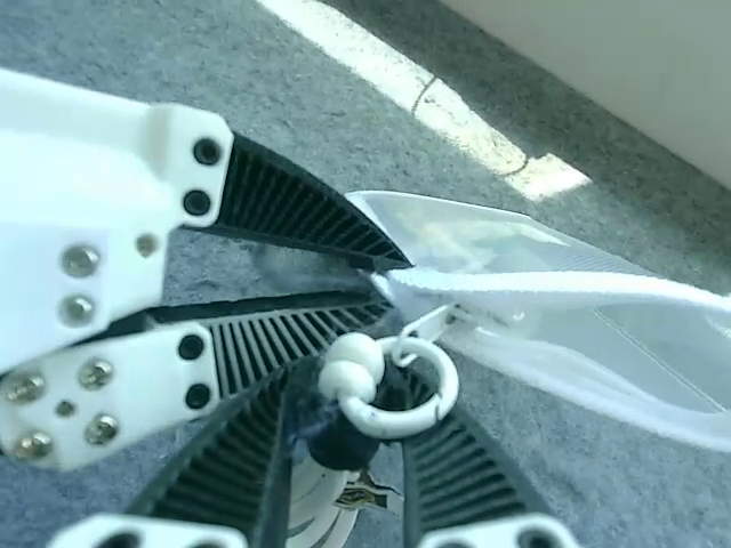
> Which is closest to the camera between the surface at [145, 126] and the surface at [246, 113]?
The surface at [145, 126]
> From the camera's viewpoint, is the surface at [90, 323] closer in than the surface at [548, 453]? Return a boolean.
True
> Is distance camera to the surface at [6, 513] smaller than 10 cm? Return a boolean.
False
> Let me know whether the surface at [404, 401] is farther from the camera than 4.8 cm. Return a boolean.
True
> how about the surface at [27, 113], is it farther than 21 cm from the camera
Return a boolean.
False
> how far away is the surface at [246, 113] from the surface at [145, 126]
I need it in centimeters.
25 cm
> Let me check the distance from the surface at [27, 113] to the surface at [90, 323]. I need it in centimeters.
4 cm
